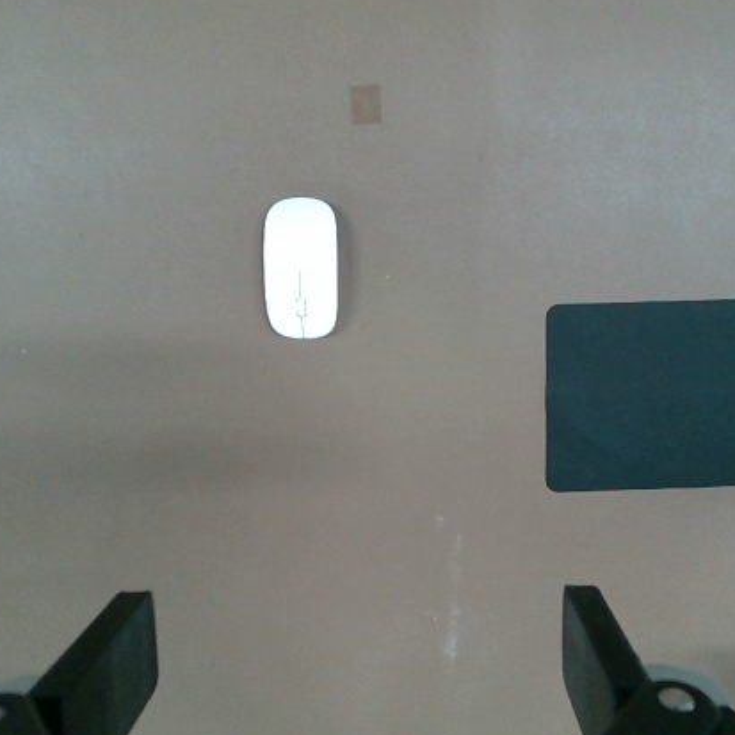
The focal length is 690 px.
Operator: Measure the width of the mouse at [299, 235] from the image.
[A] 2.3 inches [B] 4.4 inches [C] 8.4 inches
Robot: A
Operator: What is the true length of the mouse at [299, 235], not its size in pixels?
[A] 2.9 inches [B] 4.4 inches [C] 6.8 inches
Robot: B
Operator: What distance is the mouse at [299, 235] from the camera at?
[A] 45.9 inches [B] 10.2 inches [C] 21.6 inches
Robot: C
